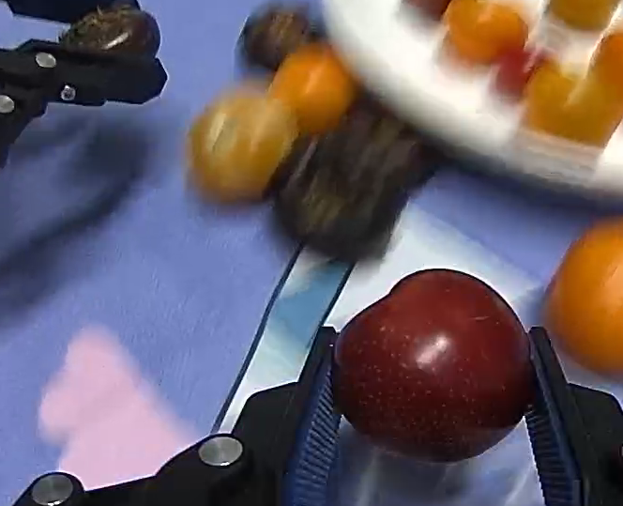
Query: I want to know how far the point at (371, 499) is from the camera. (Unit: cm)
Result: Around 15.2 cm.
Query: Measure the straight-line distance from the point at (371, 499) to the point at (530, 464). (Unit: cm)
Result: Around 4.7 cm.
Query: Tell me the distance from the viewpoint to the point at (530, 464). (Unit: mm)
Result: Around 151 mm.
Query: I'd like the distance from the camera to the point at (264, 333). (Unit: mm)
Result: Around 186 mm.
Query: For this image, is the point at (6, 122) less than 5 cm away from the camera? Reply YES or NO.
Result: NO.
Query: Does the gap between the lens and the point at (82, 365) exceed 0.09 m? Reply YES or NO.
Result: YES.
